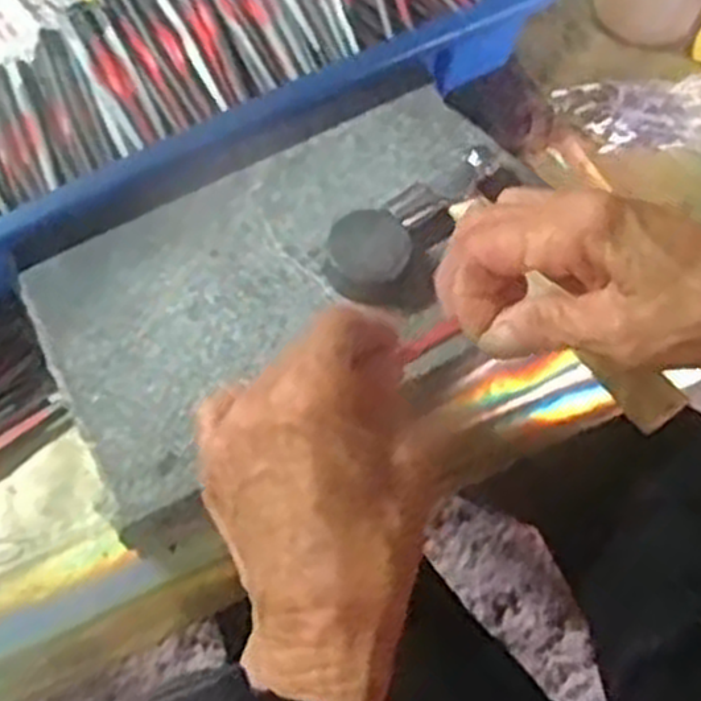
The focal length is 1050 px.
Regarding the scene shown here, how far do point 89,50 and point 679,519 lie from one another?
0.393 meters

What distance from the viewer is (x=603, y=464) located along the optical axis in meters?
0.582

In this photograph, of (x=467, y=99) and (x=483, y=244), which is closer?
(x=483, y=244)

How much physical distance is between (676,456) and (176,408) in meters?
0.274

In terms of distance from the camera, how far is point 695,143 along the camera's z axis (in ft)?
1.908

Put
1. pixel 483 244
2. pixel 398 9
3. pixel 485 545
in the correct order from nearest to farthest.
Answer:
1. pixel 483 244
2. pixel 398 9
3. pixel 485 545

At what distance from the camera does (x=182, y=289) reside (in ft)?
1.570

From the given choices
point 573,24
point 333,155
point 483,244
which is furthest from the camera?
point 573,24

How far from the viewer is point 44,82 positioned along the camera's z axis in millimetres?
533

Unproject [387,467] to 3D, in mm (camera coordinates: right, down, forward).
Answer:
(10, 35, 317)

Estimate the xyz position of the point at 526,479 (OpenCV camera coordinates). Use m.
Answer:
(0.095, 0.070, 0.592)

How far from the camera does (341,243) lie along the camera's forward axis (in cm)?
46.8

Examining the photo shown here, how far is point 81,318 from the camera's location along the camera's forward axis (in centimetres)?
47.0

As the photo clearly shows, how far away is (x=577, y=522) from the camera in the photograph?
0.585 metres

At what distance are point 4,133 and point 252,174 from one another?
0.457 feet

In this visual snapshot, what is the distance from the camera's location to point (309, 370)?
0.312 metres

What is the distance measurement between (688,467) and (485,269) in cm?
24.9

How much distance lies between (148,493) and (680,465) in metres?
0.290

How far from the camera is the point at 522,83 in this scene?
23.73 inches

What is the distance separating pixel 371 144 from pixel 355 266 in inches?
3.31

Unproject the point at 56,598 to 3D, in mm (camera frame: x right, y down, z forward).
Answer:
(-138, 116, 488)
